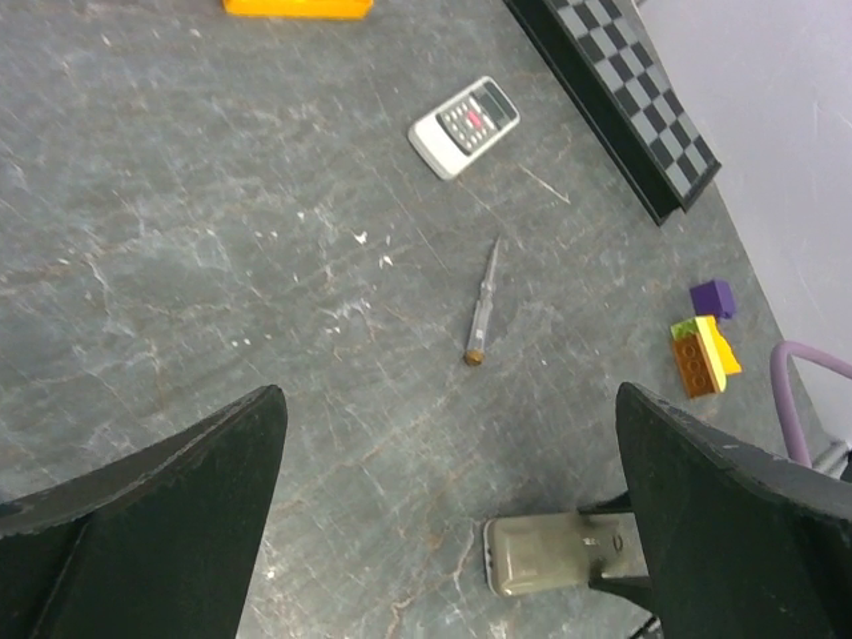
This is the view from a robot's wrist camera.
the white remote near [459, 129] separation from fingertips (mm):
392
